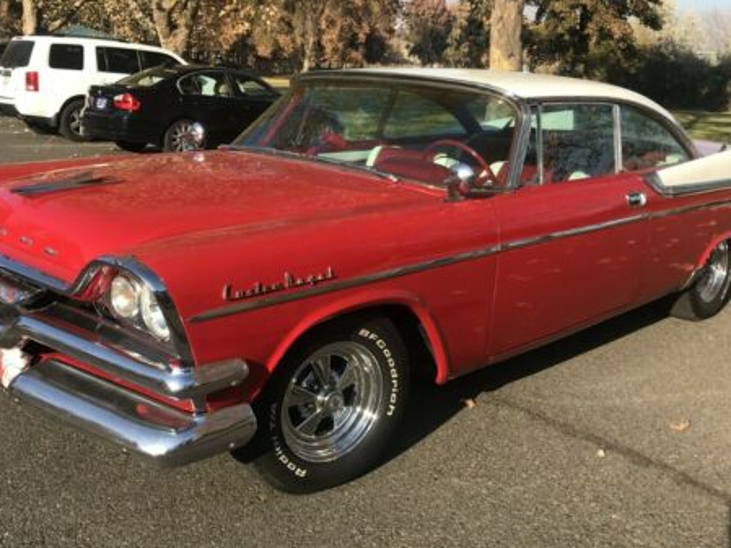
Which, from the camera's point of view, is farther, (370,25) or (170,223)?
(370,25)

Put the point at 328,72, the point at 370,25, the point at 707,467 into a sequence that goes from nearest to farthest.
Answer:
the point at 707,467
the point at 328,72
the point at 370,25

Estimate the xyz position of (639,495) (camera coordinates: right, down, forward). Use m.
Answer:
(1.08, 0.87, 3.39)

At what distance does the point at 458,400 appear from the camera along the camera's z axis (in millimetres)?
4167

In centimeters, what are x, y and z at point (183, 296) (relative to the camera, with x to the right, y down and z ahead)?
(-55, 7, 259)

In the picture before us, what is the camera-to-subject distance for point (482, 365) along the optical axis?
379 centimetres

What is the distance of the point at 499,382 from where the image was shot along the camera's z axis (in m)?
4.41

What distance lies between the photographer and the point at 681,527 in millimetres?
3177

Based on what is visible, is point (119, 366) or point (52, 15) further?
point (52, 15)

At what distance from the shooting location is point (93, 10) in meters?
45.4

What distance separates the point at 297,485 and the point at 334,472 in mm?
169

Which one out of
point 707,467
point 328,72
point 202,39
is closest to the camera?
point 707,467

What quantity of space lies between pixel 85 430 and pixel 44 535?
0.45 meters

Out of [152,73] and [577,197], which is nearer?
[577,197]

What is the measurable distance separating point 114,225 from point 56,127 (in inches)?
502

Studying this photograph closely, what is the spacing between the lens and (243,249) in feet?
9.14

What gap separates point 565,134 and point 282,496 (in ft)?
7.29

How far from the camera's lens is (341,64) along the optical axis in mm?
64331

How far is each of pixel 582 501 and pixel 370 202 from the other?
1.43m

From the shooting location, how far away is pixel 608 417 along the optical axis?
4.07m

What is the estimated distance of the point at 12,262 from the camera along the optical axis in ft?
10.1

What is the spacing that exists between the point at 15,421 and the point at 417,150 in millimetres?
2156

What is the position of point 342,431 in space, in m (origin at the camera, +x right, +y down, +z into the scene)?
(-0.09, 0.62, 3.35)
